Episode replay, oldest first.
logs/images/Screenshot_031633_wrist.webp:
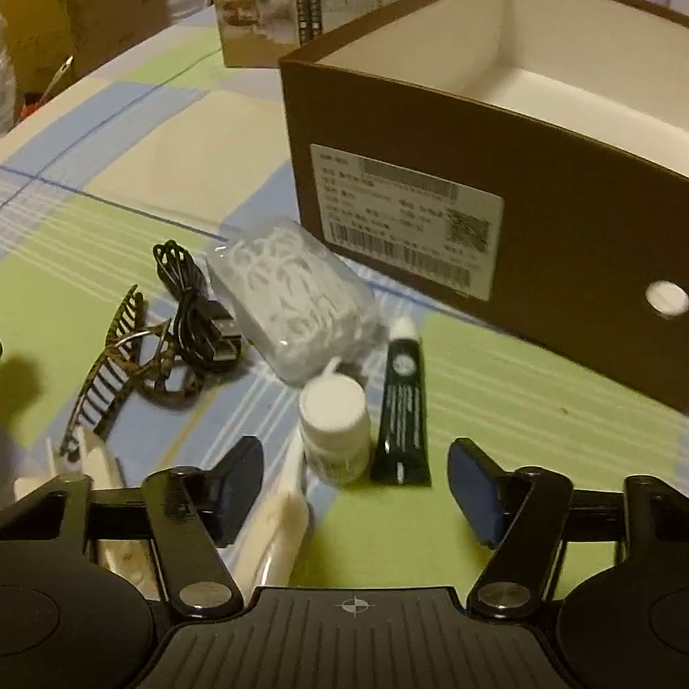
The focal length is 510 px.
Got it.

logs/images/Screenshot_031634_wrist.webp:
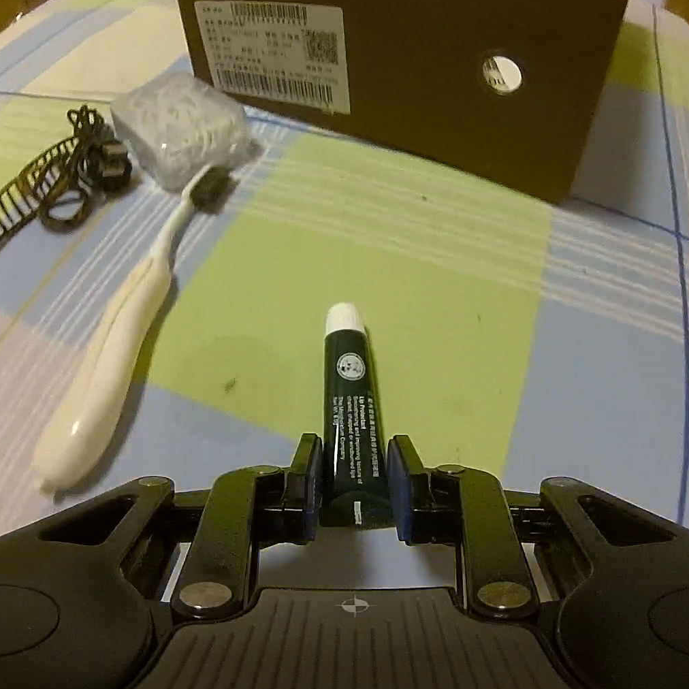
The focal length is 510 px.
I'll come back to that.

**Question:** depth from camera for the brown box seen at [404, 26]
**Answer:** approximately 209 mm

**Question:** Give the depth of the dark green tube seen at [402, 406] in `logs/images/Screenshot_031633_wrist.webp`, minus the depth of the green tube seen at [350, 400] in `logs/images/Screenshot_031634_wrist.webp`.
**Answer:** 71 mm

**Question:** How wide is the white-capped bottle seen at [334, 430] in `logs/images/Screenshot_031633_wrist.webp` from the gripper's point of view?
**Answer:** approximately 27 mm

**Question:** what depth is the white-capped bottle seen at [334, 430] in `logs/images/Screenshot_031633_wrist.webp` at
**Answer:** approximately 177 mm

